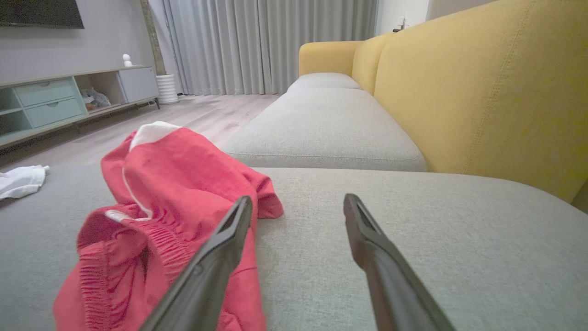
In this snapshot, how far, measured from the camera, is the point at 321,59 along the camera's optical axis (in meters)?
2.556

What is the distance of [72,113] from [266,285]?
250.6cm

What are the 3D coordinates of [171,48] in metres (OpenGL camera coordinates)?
(-1.906, 2.096, -3.425)

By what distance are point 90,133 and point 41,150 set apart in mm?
405

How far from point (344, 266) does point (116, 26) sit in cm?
360.9

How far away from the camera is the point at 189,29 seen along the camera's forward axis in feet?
10.777

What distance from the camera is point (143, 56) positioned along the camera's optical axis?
288.3 cm

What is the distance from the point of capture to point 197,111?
2.608 meters

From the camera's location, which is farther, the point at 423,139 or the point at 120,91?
the point at 120,91

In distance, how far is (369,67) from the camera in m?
1.549

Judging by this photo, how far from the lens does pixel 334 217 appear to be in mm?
271

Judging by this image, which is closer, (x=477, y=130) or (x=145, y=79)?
(x=477, y=130)

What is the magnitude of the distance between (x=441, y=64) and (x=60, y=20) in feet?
9.722

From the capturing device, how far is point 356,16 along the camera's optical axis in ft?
9.779

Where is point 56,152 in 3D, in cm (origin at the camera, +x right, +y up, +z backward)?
(-178.2, 23.9, -161.8)

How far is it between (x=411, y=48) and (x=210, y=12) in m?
3.430

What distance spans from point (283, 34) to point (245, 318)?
3.759 m

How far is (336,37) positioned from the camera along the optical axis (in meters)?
3.120

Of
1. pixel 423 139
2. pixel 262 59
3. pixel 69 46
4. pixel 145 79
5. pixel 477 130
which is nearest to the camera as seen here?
pixel 477 130

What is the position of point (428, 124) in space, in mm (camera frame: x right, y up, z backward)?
(388, 172, -651)

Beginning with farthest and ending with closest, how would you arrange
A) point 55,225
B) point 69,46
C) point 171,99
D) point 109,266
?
1. point 171,99
2. point 69,46
3. point 55,225
4. point 109,266

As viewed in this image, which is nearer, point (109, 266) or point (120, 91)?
point (109, 266)

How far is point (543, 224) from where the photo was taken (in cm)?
26.5
